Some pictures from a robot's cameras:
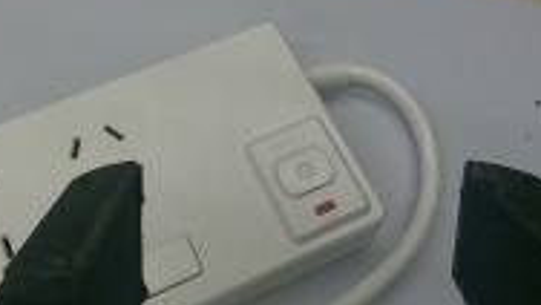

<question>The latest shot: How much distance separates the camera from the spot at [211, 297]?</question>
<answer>The spot at [211, 297] appears at a camera distance of 18.8 cm.</answer>
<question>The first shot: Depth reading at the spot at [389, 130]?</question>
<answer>Looking through the camera, the spot at [389, 130] is about 24.3 cm away.</answer>
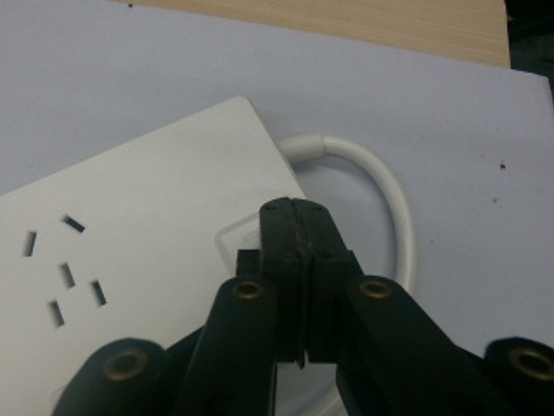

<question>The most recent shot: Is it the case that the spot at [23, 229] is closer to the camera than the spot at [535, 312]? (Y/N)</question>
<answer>Y.</answer>
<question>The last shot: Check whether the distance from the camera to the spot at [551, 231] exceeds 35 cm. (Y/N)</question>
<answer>N.</answer>
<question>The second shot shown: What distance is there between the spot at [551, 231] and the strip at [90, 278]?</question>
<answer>The estimated distance from the strip at [90, 278] to the spot at [551, 231] is 17.0 cm.</answer>
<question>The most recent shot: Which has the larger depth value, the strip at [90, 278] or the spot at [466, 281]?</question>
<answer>When the strip at [90, 278] and the spot at [466, 281] are compared by camera distance, the farther is the spot at [466, 281].</answer>
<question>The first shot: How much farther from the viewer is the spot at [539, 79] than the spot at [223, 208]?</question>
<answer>The offset in depth of the spot at [539, 79] relative to the spot at [223, 208] is 5.8 cm.</answer>
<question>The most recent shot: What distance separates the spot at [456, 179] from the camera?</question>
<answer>The range from the camera to the spot at [456, 179] is 15.7 cm.</answer>
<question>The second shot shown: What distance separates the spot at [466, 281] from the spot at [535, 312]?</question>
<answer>The vector from the spot at [466, 281] to the spot at [535, 312] has a length of 2.7 cm.</answer>
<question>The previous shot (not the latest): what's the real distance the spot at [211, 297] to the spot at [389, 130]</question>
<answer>The real-world distance between the spot at [211, 297] and the spot at [389, 130] is approximately 9.9 cm.</answer>
